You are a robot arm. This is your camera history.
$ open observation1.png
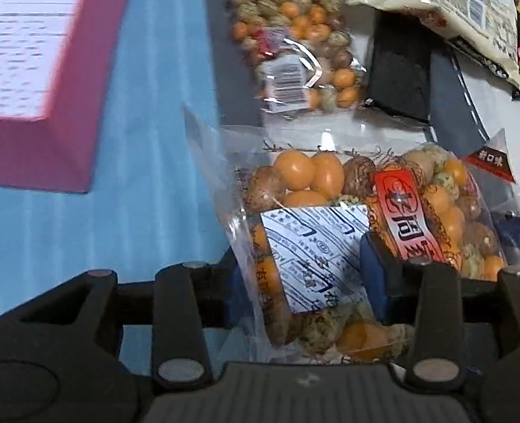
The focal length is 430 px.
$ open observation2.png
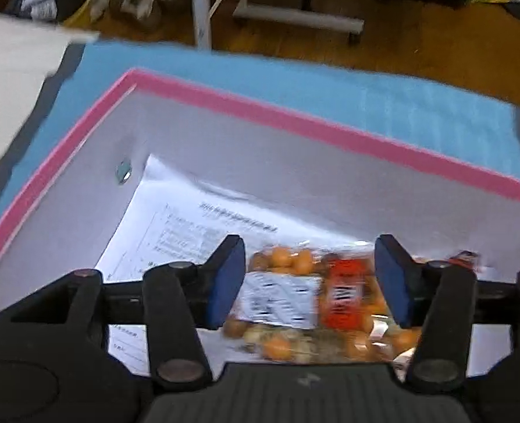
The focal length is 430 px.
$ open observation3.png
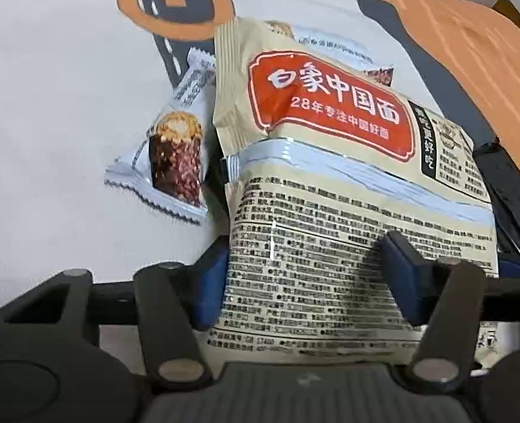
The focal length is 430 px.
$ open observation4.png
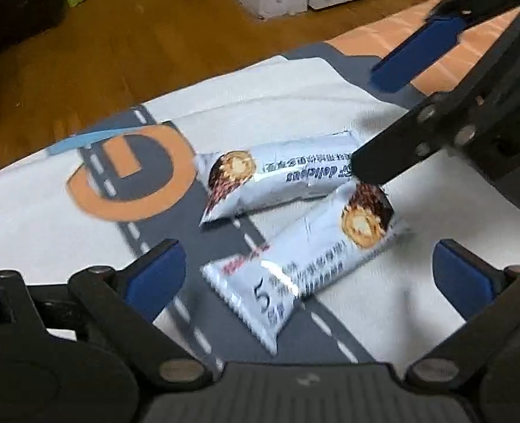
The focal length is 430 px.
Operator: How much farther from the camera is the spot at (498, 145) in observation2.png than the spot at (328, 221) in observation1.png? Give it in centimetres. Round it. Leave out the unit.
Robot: 21
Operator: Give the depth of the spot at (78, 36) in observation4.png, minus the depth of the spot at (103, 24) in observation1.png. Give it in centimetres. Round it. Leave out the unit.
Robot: 86
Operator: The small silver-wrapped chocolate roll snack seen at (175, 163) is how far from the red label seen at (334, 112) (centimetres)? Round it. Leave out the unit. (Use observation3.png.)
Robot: 7
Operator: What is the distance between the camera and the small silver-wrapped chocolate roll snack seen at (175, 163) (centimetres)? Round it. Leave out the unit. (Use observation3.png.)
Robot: 18
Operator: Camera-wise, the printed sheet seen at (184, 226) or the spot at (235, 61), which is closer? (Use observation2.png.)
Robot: printed sheet seen at (184, 226)
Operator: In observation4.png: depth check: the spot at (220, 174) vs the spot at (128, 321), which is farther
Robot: spot at (220, 174)
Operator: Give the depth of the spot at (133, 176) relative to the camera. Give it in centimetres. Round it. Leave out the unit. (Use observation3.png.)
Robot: 19
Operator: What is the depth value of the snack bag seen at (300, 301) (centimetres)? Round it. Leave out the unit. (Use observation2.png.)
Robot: 27
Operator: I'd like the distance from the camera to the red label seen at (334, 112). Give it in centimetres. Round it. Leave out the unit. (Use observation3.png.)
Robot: 16
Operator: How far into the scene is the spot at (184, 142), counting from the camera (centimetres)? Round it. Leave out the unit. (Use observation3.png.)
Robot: 18
